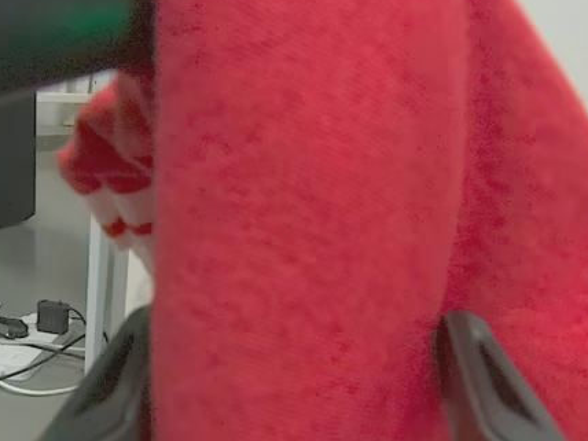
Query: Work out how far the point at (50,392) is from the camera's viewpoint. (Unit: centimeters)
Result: That's 119.1 centimeters.
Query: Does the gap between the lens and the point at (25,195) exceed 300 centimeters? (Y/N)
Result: N
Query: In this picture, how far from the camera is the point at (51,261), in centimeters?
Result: Depth: 194.1 centimeters.
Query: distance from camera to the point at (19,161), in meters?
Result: 2.192 meters, roughly.
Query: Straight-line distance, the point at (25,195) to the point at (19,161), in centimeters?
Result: roughly 12.5 centimeters
